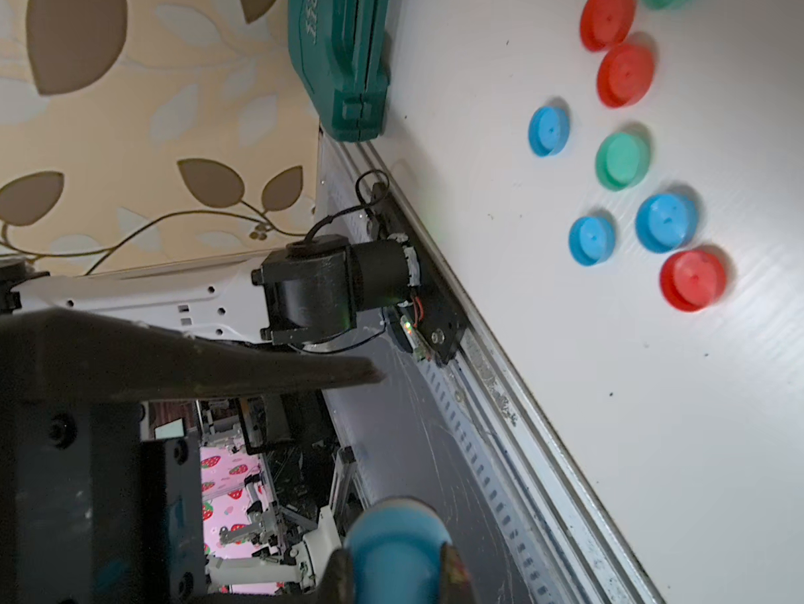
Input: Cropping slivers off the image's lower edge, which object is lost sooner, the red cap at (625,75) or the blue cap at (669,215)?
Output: The blue cap
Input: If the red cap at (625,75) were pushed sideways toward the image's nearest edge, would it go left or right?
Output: Right
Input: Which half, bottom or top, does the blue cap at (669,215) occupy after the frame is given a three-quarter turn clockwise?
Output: Top
